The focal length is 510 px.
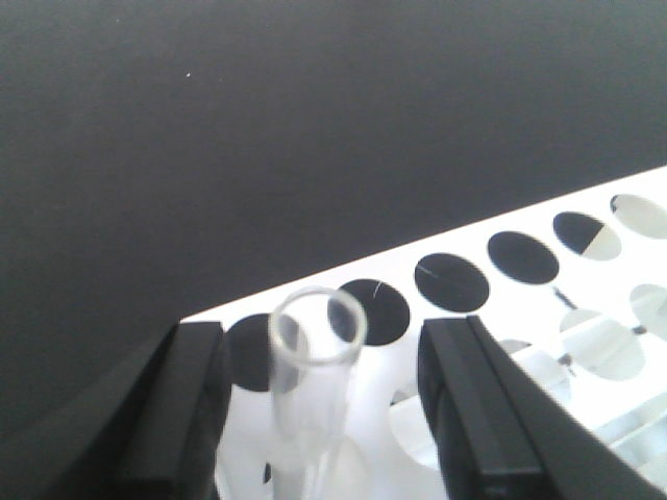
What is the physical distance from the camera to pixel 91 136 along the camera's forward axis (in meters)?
0.35

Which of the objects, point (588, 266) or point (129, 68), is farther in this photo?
point (129, 68)

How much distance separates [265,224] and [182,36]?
0.768ft

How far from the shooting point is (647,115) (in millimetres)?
426

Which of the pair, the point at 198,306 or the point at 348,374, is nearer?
the point at 348,374

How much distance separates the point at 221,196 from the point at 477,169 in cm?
17.7

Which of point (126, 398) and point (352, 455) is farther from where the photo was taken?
point (352, 455)

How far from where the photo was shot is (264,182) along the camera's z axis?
1.089 feet

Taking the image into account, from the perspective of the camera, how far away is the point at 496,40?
49.5 cm

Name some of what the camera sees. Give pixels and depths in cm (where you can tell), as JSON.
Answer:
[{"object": "black counter", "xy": [313, 126], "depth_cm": 37.8}, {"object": "white rack", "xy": [584, 354]}]

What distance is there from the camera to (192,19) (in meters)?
0.47

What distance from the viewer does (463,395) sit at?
8.5cm

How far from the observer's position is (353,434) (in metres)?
0.13

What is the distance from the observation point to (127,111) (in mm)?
370

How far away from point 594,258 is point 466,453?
0.13 metres

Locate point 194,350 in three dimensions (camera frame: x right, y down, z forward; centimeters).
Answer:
(-2.5, 2.4, 10.2)

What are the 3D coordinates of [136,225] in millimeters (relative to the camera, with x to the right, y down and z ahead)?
(-107, -2, 297)

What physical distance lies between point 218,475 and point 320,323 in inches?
2.10
